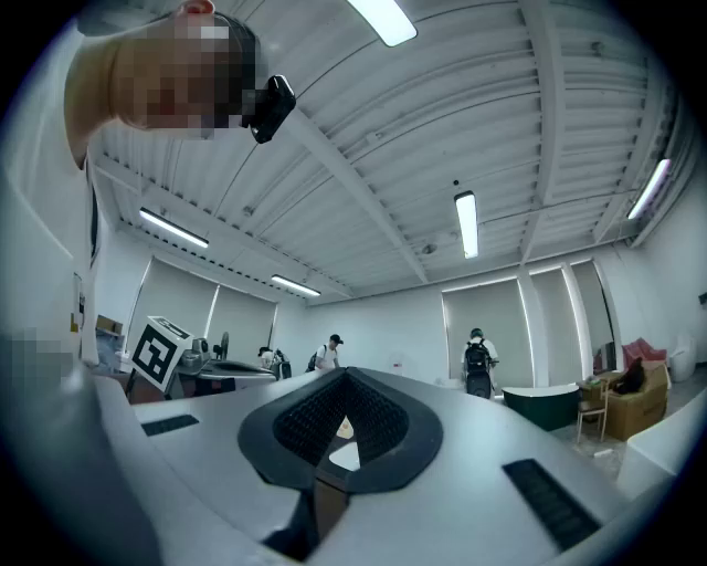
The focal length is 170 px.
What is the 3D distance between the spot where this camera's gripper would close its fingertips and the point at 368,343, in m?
3.791

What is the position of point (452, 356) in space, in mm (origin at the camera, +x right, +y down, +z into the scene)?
(1836, 1374, 2685)

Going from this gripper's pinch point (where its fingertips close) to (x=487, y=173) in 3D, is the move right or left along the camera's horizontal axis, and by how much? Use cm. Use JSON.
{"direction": "right", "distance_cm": 133.5}

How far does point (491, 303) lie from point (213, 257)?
561.1 cm

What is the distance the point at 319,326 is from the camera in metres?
4.632

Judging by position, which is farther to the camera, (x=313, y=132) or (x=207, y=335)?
(x=207, y=335)

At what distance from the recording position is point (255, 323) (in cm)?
397.0

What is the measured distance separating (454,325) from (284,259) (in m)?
3.374

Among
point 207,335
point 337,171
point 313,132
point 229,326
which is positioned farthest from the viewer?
point 229,326

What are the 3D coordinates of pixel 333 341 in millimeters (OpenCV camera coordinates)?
(-378, 1100, 3021)

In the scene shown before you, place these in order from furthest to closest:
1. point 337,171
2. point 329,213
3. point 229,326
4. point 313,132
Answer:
1. point 229,326
2. point 329,213
3. point 337,171
4. point 313,132

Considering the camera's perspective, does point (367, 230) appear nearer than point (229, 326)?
Yes

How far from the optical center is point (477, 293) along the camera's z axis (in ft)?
9.169

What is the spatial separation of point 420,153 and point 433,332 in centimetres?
294.5

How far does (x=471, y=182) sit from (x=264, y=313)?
498.8cm

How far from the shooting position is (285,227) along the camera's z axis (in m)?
2.159

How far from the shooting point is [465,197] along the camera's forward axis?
1.204 meters

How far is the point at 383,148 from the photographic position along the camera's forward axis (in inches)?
46.69

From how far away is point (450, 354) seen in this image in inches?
107.26

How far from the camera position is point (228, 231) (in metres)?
2.026

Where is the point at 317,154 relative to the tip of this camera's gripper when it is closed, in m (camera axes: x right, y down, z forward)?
(-0.268, -1.042, 0.984)

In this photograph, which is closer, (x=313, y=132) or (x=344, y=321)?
(x=313, y=132)

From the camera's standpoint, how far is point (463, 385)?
2.107m

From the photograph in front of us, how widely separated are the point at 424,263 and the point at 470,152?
2.047 meters

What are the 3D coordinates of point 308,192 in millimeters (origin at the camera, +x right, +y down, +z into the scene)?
(-482, -970, 1653)

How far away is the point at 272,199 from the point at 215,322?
10.819 feet

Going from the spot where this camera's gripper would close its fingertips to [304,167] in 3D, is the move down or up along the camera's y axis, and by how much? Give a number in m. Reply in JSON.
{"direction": "up", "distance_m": 1.139}
